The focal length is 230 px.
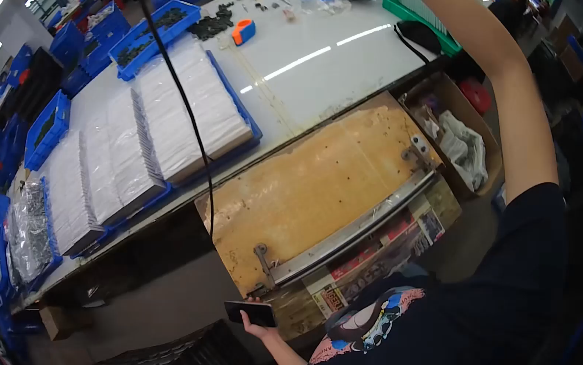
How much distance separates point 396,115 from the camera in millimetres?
840

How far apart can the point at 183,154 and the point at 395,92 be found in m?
0.89

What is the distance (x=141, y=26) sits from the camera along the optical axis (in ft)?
3.19

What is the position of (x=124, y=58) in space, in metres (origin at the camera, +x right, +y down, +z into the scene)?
(-1.028, -0.735, 0.958)

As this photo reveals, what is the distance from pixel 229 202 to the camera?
0.78 metres

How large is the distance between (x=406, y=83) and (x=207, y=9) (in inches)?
51.66

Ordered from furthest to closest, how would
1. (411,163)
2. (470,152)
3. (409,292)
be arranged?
(470,152), (411,163), (409,292)

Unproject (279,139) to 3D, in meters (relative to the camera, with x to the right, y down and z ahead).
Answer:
(-0.044, -0.157, 0.814)

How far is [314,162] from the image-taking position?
79.5 cm

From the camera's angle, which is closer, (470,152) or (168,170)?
(168,170)

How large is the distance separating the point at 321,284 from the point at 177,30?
1.40m

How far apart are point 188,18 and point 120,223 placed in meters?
1.12

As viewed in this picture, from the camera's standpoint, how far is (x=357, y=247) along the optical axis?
2.459 feet

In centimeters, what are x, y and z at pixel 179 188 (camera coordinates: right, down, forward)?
(-39.3, 2.6, 73.4)

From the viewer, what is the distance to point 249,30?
3.080 feet

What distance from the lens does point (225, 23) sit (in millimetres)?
1012

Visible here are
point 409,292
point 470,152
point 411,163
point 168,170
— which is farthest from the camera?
point 470,152

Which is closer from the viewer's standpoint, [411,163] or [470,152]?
[411,163]

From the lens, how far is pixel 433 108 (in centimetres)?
115.6

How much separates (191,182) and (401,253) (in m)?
0.80

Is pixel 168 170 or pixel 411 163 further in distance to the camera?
pixel 411 163

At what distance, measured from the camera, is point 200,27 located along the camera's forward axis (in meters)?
1.05

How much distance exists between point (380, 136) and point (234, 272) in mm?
732
